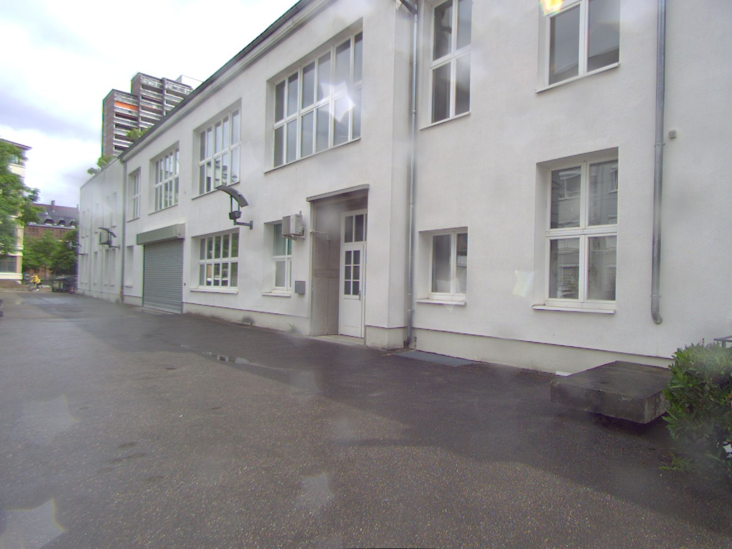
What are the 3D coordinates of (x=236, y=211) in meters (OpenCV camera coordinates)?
(-4.02, -1.88, 14.34)

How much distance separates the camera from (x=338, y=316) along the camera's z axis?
12305mm

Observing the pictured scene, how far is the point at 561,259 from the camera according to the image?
28.1ft

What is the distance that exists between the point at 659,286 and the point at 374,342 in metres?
5.66

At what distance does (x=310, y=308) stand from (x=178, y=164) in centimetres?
1194

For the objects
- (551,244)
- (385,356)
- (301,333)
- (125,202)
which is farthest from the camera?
(125,202)

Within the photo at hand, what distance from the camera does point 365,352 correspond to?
9.92 metres

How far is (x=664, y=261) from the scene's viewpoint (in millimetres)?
5978

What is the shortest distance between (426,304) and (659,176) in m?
4.83

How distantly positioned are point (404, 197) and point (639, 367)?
5.69 metres

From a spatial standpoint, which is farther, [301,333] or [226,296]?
[226,296]

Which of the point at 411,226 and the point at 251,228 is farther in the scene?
the point at 251,228

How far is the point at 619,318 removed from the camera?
6.42 meters

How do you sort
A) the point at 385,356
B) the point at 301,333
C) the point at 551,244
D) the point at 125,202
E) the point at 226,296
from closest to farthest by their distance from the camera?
the point at 551,244 < the point at 385,356 < the point at 301,333 < the point at 226,296 < the point at 125,202

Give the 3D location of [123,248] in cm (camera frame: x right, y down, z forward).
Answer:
(-1449, -149, 2799)

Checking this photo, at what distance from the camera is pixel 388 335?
9717 mm

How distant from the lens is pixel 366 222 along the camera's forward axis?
1011 cm

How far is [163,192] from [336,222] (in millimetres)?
14537

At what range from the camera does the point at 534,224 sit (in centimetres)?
768

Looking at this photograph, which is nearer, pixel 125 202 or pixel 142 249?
pixel 142 249

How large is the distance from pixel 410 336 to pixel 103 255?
29.2 m

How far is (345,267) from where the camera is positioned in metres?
12.5

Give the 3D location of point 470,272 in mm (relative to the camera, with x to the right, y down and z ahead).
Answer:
(2021, -34, 8535)
